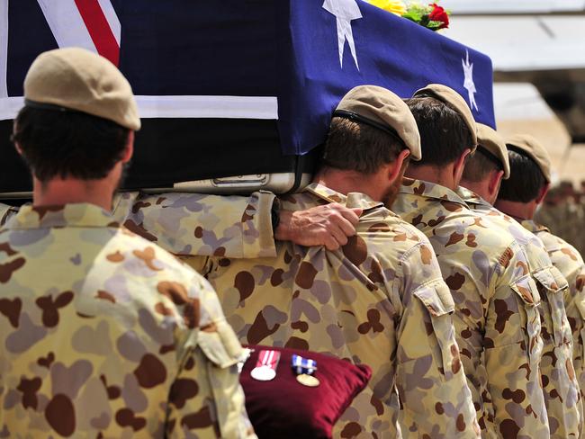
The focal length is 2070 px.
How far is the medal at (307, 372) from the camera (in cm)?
446.9
